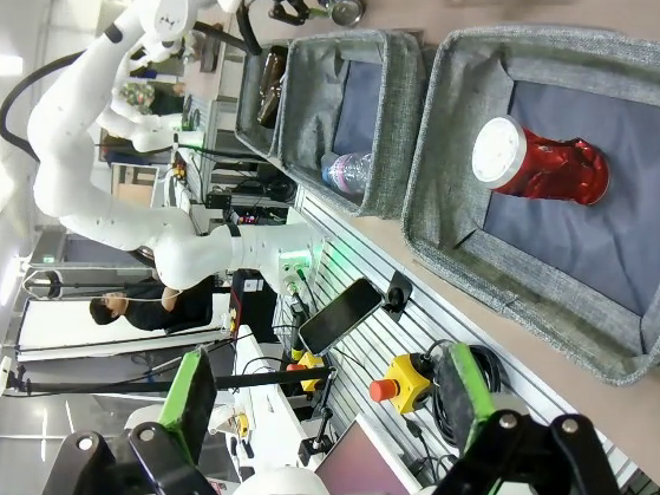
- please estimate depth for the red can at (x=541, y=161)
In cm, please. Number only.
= 27.0
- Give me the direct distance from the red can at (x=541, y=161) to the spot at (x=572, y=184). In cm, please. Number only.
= 5.0
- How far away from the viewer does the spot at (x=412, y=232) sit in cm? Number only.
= 43.5
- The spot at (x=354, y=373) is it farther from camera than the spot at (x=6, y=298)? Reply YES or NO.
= NO
